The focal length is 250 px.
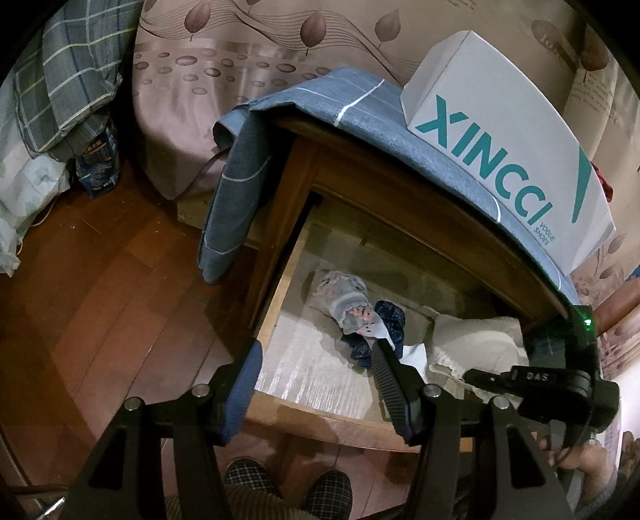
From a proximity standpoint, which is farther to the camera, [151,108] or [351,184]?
[151,108]

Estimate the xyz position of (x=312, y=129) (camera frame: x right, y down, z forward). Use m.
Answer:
(-0.002, -0.100, 0.148)

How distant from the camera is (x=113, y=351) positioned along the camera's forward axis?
14.90 inches

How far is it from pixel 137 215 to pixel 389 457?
3.066 feet

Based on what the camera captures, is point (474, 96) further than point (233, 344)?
No

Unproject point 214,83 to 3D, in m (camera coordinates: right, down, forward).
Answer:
(-0.220, -0.417, 0.380)

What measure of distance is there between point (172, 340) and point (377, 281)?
431 mm

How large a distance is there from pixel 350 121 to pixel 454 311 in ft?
1.34

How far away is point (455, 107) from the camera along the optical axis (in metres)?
0.14

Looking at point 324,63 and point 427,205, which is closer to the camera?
point 427,205

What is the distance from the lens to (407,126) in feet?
0.55

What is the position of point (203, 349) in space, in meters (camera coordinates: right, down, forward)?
(-0.239, 0.159, 0.470)

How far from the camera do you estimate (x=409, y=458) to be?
0.47 metres

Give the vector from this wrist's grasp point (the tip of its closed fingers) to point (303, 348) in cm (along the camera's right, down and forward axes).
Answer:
(-1.5, 5.1, 14.9)

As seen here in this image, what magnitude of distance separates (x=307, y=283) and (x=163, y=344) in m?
0.36

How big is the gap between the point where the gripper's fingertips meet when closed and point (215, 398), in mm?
69

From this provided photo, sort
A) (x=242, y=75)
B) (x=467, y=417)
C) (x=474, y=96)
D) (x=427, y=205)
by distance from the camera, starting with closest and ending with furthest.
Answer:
(x=467, y=417) → (x=474, y=96) → (x=427, y=205) → (x=242, y=75)

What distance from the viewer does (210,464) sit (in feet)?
0.14

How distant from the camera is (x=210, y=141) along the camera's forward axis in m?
0.43

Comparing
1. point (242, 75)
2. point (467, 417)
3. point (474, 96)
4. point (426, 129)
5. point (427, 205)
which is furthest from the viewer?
point (242, 75)

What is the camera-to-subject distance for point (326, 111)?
11.9 centimetres

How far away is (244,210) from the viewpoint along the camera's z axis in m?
0.24

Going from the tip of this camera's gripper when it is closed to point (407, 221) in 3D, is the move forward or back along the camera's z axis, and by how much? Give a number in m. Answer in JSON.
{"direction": "forward", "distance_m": 0.090}

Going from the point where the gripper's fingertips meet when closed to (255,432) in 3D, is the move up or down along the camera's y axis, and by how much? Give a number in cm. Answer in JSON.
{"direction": "down", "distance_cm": 27.9}

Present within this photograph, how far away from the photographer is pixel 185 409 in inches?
2.42

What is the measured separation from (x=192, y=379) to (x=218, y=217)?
37.3 centimetres

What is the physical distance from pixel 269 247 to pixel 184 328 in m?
0.33
